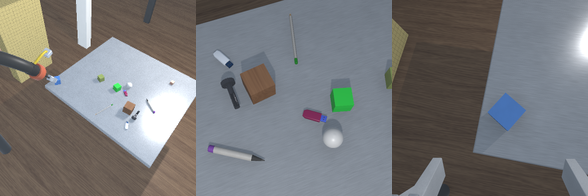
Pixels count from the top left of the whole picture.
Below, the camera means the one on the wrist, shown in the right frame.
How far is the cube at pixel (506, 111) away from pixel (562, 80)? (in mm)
123 millimetres

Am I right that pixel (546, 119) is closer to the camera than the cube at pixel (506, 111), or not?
no

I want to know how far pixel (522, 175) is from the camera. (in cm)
89.7 centimetres

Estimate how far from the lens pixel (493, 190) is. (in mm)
894 millimetres

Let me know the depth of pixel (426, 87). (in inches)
42.4 inches

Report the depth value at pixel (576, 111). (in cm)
23.2 centimetres

